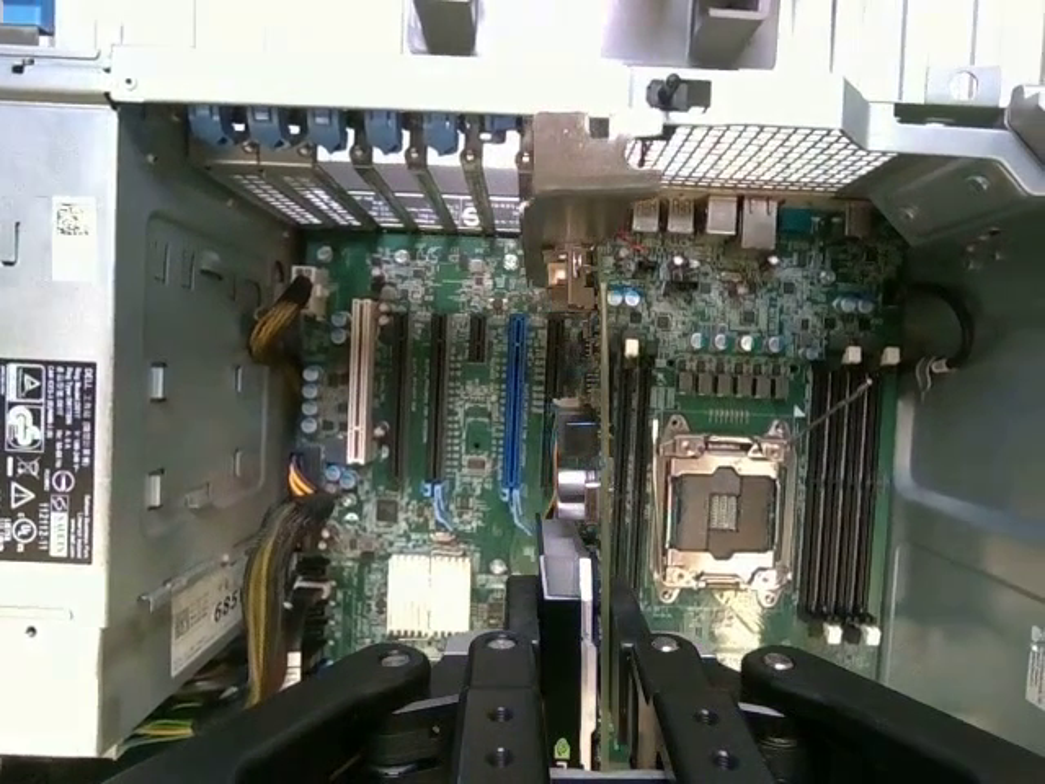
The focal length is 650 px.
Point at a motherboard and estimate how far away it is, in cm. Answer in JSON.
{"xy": [680, 396], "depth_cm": 34.5}
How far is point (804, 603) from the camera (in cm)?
34.8
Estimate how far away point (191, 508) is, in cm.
25.4
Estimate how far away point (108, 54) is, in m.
0.194
